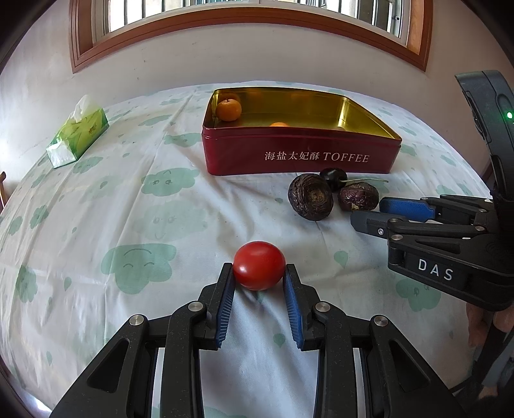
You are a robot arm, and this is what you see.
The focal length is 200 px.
- i wonder if the red tomato is wider than 1 centimeter
= yes
- Can you estimate how far the red tomato at [259, 263] is from the cloth at [108, 237]? Answer in centimeters. A rough figure will do. Just the number.
= 14
